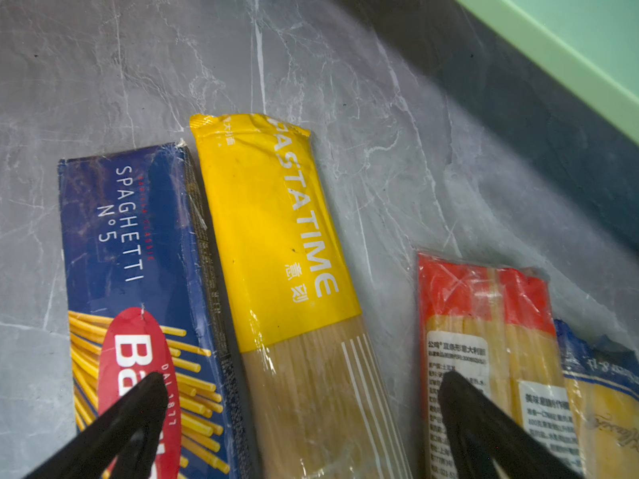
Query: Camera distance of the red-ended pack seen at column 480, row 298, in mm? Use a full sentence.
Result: Along the camera's viewing axis, the red-ended pack seen at column 480, row 298 is 180 mm out.
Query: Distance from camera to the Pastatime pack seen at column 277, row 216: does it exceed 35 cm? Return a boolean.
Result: False
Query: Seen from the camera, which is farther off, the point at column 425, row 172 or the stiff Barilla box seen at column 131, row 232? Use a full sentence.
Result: Comparing the point at column 425, row 172 with the stiff Barilla box seen at column 131, row 232, the object at greater depth is the point at column 425, row 172.
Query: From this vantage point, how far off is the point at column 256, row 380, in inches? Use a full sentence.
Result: The distance between the lens and the point at column 256, row 380 is 5.7 in.
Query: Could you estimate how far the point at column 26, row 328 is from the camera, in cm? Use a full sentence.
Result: From the lens, the point at column 26, row 328 is about 15.3 cm away.
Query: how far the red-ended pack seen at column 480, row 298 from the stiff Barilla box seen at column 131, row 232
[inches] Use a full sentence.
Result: In the real scene, the red-ended pack seen at column 480, row 298 and the stiff Barilla box seen at column 131, row 232 are separated by 8.4 in, point to point.
